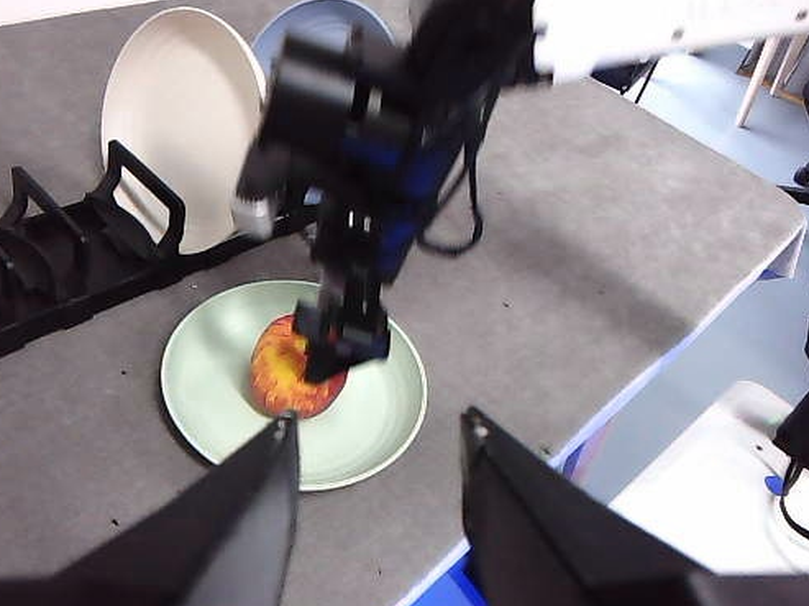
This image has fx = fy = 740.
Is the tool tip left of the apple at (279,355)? No.
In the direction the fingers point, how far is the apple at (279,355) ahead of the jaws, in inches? 14.1 inches.
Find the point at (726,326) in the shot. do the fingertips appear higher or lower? Lower.
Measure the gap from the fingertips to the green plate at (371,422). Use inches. 17.6 inches.
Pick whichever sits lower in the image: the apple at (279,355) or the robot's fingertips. The robot's fingertips.
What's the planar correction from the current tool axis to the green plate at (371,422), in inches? 0.3 inches to the left, then 8.9 inches down.
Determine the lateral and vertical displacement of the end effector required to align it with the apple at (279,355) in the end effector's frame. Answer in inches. 2.8 inches to the left, then 6.1 inches down.
